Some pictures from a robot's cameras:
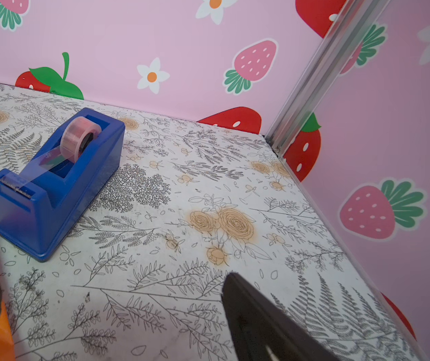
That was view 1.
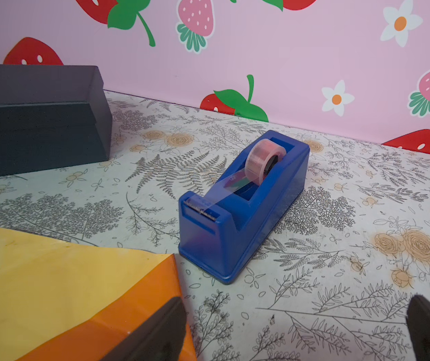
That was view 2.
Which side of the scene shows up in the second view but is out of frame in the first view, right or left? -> Left
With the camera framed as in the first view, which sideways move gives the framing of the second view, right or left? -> Left
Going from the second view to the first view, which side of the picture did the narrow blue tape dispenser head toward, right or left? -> Left
